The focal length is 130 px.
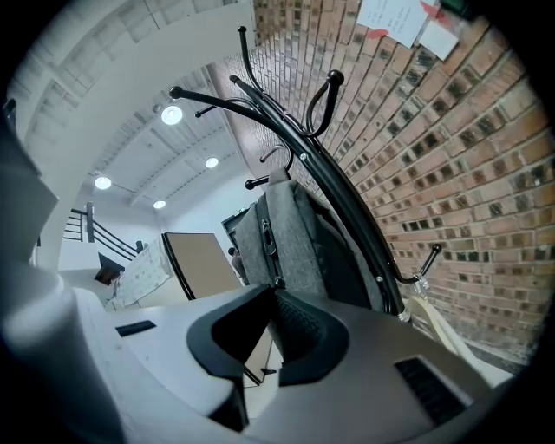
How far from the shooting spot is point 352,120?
1.568 ft

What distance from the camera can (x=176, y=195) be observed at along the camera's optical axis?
16.125 feet

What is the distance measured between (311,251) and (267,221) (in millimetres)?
58

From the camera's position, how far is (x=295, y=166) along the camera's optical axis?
1.372 m

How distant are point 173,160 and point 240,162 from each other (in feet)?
8.351

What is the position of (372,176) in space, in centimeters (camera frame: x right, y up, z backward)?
(49.0, 22.4, -56.9)

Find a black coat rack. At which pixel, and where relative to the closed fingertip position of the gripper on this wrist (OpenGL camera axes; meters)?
(303, 130), offset (0.053, 0.204, -0.088)

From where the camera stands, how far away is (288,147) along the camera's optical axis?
22.3 centimetres

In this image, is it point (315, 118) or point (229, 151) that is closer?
point (315, 118)

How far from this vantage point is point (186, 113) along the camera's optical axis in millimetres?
2607

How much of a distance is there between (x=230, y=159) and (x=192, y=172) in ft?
5.314

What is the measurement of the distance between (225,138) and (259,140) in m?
3.276

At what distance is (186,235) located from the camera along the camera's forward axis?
1244 millimetres

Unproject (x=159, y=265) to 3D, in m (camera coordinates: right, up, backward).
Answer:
(-1.044, -0.406, -0.896)

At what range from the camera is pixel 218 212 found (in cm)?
487.5

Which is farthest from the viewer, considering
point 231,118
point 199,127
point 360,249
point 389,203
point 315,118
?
point 199,127

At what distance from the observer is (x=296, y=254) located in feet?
0.353

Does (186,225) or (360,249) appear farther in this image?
(186,225)
